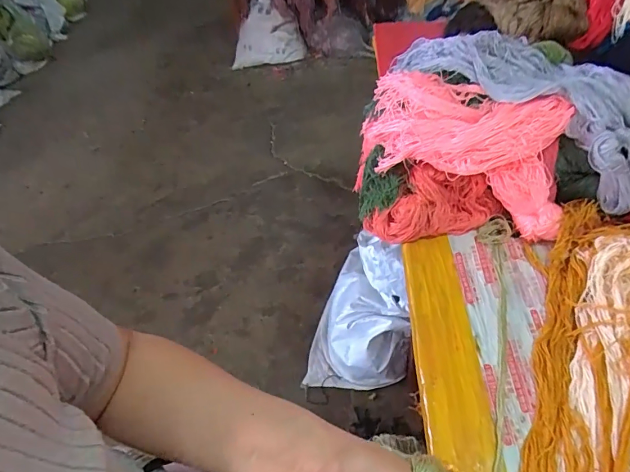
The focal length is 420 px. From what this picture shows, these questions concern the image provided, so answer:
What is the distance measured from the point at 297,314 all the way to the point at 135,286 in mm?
544

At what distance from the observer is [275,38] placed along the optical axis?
229.2 centimetres

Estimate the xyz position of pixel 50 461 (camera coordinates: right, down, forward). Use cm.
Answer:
(-12.8, 11.0, 21.1)

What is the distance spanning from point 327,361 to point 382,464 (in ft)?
2.775

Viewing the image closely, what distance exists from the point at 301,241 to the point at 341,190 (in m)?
0.301

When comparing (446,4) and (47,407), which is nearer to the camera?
(47,407)

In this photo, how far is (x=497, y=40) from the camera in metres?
0.592

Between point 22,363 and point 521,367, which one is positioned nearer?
point 22,363

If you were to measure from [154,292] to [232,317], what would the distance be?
0.294 meters

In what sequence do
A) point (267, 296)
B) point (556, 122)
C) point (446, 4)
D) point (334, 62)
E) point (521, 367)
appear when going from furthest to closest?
point (334, 62) > point (446, 4) > point (267, 296) > point (556, 122) > point (521, 367)

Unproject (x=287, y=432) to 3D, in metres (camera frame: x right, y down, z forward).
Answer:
(-0.020, 0.144, 0.309)

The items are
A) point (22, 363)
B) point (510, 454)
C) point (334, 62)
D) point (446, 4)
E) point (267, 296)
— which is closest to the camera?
point (22, 363)

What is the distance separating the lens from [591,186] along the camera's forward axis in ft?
1.703

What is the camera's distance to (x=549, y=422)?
1.275 feet

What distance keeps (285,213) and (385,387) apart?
2.464 ft

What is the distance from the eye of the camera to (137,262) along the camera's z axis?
147.5 cm

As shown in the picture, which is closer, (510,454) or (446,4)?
(510,454)

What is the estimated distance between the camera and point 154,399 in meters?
0.358

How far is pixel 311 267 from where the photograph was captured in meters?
1.346

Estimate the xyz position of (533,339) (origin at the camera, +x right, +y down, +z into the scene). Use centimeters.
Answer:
(24.2, 11.5, 45.8)

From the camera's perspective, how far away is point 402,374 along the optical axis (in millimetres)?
1041

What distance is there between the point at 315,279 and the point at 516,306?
0.863m

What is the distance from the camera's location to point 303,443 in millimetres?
301
